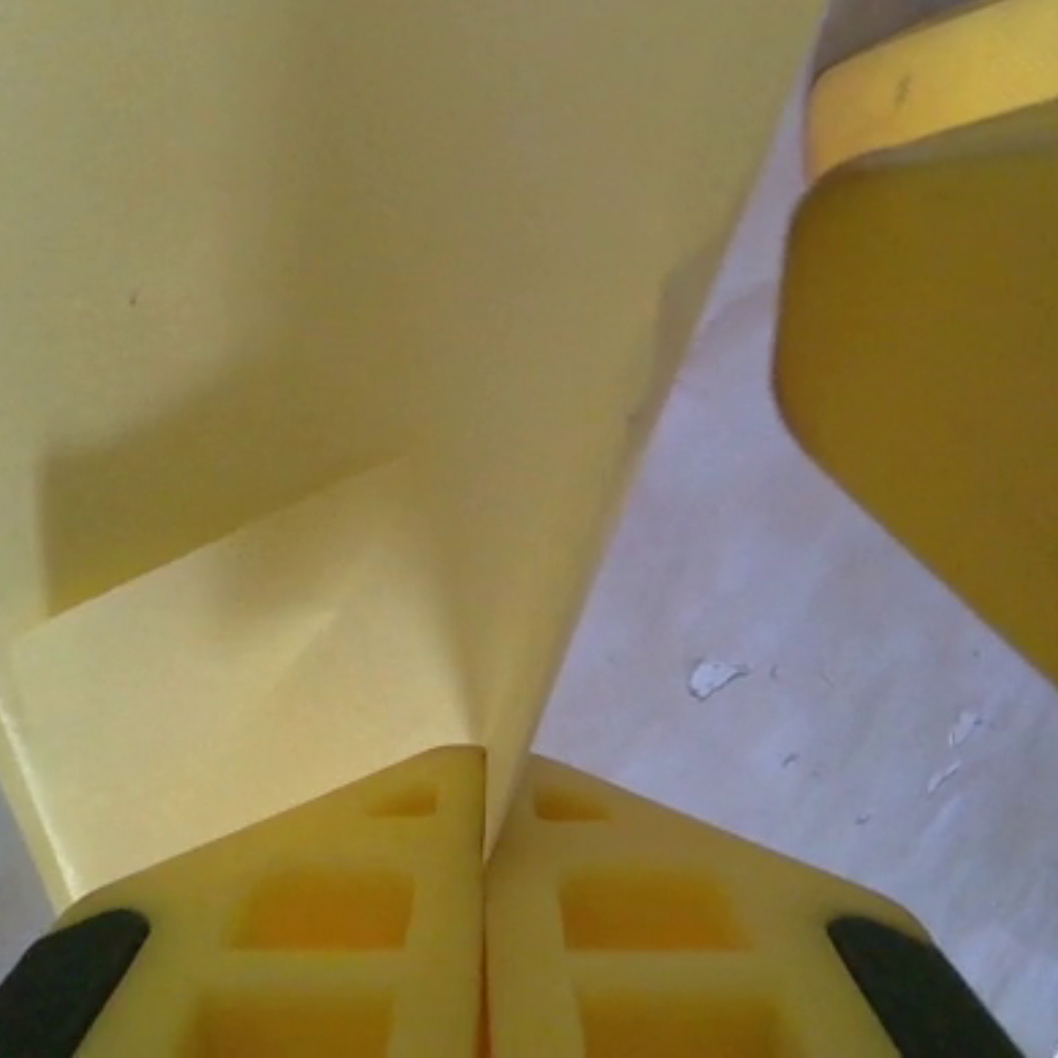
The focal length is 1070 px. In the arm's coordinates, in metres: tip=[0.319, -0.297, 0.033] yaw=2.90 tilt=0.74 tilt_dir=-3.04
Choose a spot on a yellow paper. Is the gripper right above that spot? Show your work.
Yellow paper: at (275, 128)
Spot straight below the gripper: (368, 725)
Gap right in the picture: about -0.009 m
Gap up in the picture: about 0.058 m
Picture right, in the arm's axes = (cos(yaw), sin(yaw)) = (cos(2.90), sin(2.90)) = (-0.971, 0.239)
Picture up, in the arm's axes = (-sin(yaw), cos(yaw)) = (-0.239, -0.971)
Move = gap right * picture right + gap up * picture up = -0.009 * (-0.971, 0.239) + 0.058 * (-0.239, -0.971) = (-0.005, -0.058) m
Goal = tip + move = (0.319, -0.297) + (-0.005, -0.058) = (0.314, -0.355) m
Distance to move = sqrt((-0.005)^2 + (-0.058)^2) = 0.058 m
Lined up (within 0.02 m)? 0.058 >= 0.02, so no
